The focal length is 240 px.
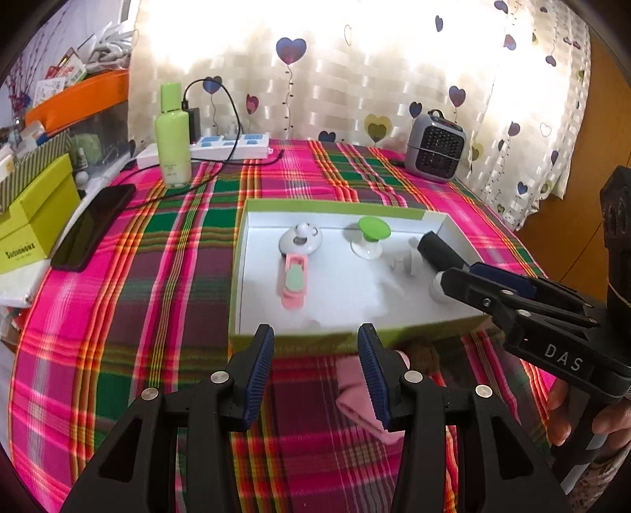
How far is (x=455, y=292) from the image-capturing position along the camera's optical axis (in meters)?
0.134

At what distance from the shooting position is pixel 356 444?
12.3cm

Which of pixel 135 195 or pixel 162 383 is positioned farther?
pixel 135 195

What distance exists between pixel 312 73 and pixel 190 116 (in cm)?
26.5

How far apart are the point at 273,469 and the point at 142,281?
18.7 cm

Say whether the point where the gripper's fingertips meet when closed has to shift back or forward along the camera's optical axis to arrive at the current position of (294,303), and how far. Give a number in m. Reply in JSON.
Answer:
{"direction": "forward", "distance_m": 0.058}

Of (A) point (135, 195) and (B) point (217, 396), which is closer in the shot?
(B) point (217, 396)

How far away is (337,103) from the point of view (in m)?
0.456

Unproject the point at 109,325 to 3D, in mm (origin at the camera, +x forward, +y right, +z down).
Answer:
(146, -173, 48)

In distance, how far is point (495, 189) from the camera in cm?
71.3

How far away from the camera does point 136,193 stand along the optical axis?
0.276m

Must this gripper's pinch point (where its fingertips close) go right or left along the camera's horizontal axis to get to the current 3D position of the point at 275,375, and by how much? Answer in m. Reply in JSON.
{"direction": "left", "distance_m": 0.026}

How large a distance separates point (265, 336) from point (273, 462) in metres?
0.085

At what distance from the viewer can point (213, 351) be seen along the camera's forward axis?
6.02 inches

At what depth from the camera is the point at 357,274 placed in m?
0.222

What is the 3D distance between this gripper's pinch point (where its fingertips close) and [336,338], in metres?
0.020

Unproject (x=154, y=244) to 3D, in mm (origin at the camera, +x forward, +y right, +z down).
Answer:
(213, -169, -25)

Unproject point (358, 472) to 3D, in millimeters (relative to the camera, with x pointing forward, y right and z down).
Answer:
(109, 27, 126)

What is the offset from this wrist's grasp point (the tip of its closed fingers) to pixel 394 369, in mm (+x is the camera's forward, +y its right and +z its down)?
(-50, 29, 2)

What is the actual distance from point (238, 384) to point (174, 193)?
1.007 ft

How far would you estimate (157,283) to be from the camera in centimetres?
18.3

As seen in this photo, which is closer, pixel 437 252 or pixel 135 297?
pixel 135 297

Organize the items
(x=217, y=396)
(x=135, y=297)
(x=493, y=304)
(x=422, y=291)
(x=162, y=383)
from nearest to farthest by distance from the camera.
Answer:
(x=217, y=396), (x=493, y=304), (x=162, y=383), (x=135, y=297), (x=422, y=291)

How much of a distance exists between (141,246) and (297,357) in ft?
0.650

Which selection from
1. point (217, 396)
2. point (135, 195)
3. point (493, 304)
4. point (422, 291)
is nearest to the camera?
point (217, 396)

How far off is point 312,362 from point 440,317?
12.5cm

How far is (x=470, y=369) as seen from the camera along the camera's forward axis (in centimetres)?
16.5
